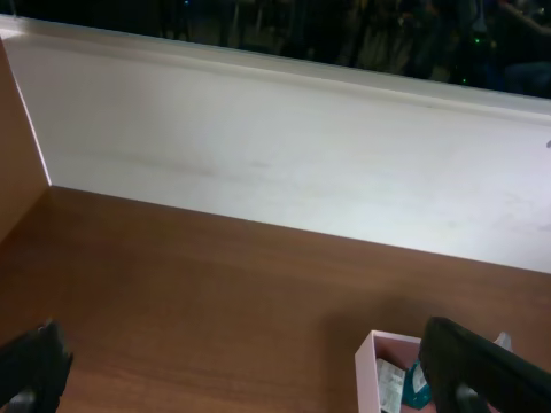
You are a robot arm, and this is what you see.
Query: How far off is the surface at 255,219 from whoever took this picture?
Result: About 92 cm.
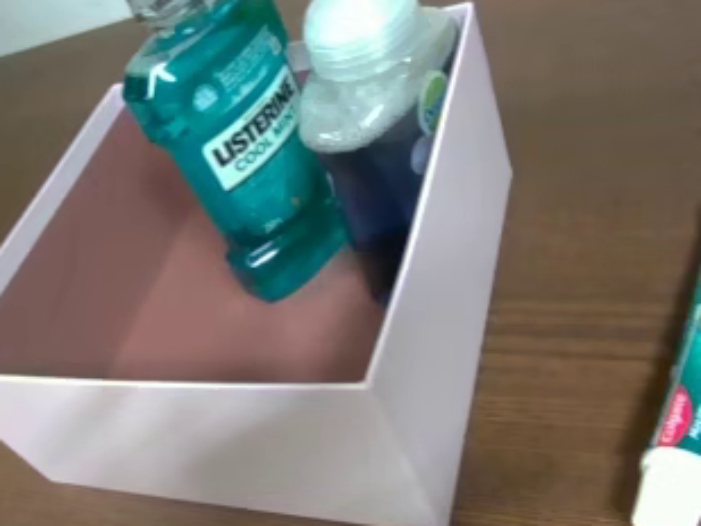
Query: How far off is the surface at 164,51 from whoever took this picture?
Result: About 29 cm.
